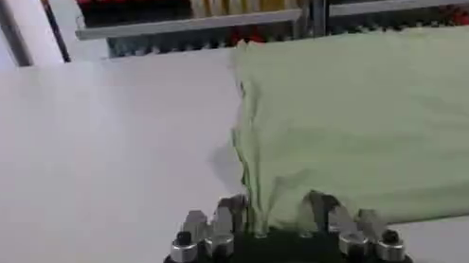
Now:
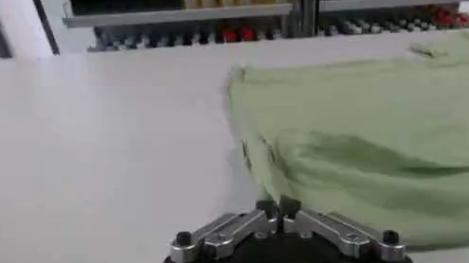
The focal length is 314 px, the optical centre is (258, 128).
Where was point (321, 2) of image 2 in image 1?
[331, 6]
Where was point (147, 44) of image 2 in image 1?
[158, 53]
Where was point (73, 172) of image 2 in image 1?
[46, 183]
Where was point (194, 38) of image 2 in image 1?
[204, 45]
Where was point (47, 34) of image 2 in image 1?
[60, 46]
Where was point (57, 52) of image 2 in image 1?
[68, 60]
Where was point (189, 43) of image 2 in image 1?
[200, 48]
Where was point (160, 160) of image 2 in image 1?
[139, 169]
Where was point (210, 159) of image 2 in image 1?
[193, 168]
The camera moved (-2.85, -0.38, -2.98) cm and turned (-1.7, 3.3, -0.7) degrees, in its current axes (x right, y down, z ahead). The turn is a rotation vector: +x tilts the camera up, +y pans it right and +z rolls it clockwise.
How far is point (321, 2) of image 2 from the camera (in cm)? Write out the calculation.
Same point in image 1: (331, 6)
Lens distortion: small
Without the rotation = (331, 6) rotated by (1.7, -3.3, 0.7) degrees = (314, -3)
Parallax in x = 314 − 321 = -7 px, too small to triangulate
Depth by eye ≈ 127.1 cm
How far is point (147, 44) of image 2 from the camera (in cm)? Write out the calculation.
Same point in image 1: (158, 53)
Lens distortion: small
Without the rotation = (158, 53) rotated by (1.7, -3.3, 0.7) degrees = (138, 40)
Parallax in x = 138 − 147 = -9 px, too small to triangulate
Depth by eye ≈ 132.5 cm
